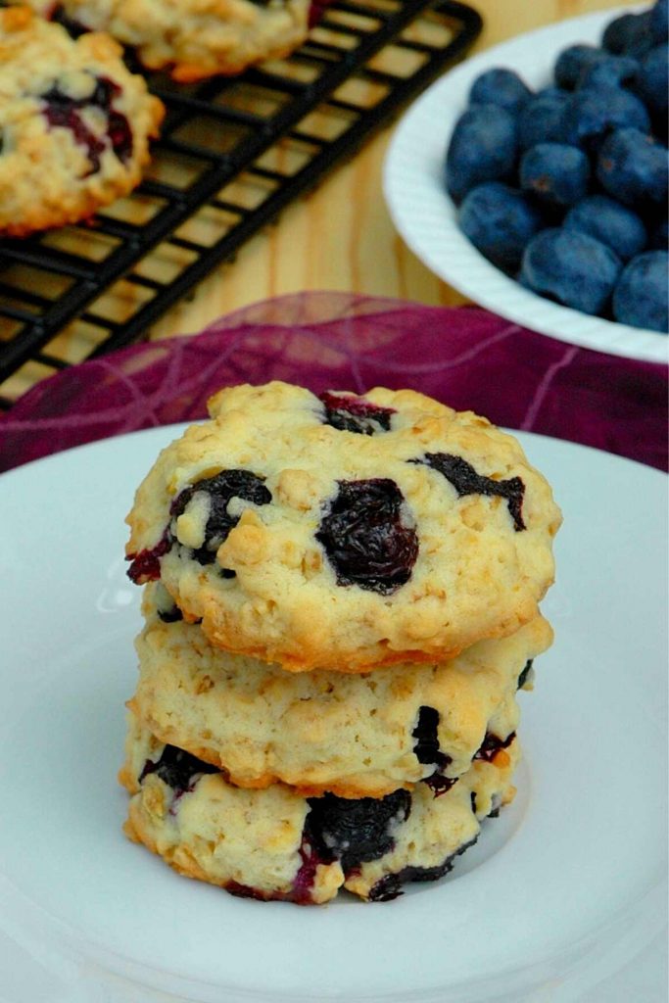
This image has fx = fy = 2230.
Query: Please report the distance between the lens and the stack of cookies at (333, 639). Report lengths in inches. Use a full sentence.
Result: The camera sees the stack of cookies at (333, 639) at a depth of 12 in.
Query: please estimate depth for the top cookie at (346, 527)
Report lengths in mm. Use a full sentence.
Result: The range from the camera to the top cookie at (346, 527) is 314 mm.
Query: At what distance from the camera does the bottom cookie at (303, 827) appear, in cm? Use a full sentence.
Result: The depth of the bottom cookie at (303, 827) is 33 cm.
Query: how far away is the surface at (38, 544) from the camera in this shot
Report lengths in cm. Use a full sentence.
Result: The camera is separated from the surface at (38, 544) by 38 cm.
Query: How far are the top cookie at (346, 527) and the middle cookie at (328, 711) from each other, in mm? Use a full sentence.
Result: From the top cookie at (346, 527) to the middle cookie at (328, 711) it is 28 mm.
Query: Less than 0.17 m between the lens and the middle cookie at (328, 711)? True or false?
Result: false
